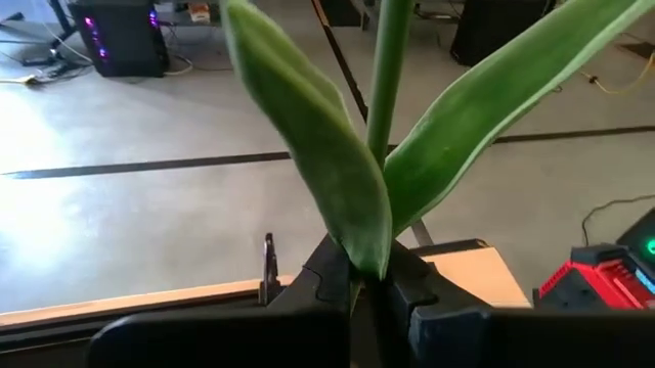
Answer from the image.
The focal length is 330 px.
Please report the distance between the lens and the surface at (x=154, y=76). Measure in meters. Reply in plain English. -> 2.53 m from the camera.
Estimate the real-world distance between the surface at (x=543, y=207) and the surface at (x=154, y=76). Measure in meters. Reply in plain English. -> Straight line: 2.80 m.
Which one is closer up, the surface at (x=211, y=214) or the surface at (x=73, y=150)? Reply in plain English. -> The surface at (x=211, y=214), I think.
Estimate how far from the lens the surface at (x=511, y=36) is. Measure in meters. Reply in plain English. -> Its depth is about 2.89 m.
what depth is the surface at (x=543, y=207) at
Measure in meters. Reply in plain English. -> Roughly 1.82 m.
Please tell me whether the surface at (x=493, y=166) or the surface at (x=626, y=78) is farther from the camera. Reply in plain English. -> Farther: the surface at (x=626, y=78)
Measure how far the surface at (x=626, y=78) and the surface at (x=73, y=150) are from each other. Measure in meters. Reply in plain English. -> Estimated: 4.45 m.
